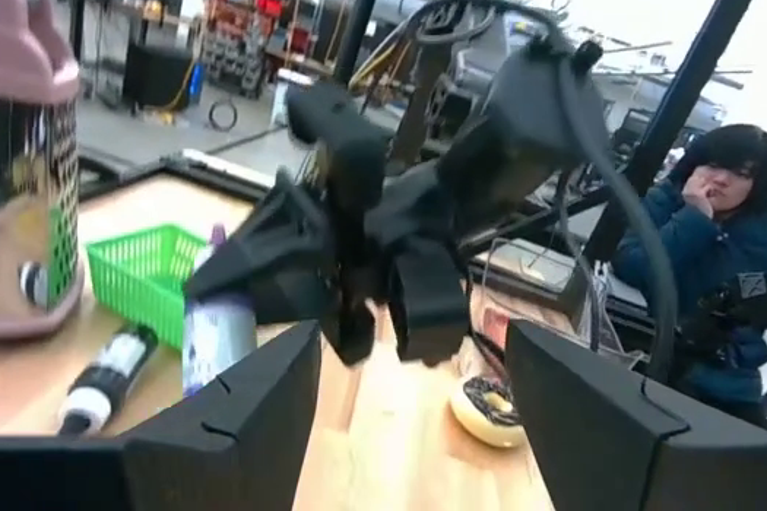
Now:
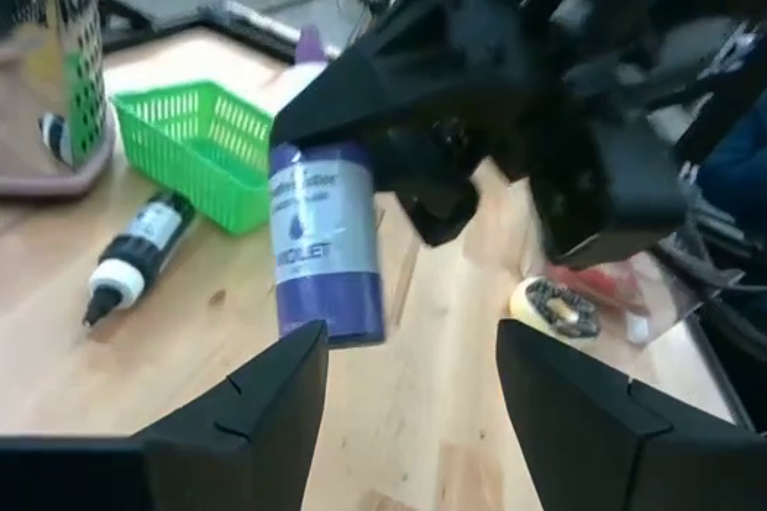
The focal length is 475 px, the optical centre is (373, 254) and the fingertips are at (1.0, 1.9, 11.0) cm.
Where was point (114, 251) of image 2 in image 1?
[84, 381]
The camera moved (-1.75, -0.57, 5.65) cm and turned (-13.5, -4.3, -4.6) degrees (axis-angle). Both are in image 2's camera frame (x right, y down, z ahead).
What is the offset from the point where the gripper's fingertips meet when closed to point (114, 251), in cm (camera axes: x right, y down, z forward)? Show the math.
Match in image 1: (84, 381)
Lens distortion: small, but there's too little parallax to triangulate reliably
Depth ≈ 27.8 cm
Right of the camera = (x − centre x) × depth ÷ focal length = (114 − 373) × 27.8 ÷ 475 = -15.2 cm
Down from the camera = (y − centre y) × depth ÷ focal length = (251 − 254) × 27.8 ÷ 475 = -0.2 cm
Offset = (right, down, depth) − fingertips = (-15.2, -0.2, 27.8) − (1.0, 1.9, 11.0) = (-16.2, -2.1, 16.8) cm
Between the fingers? no
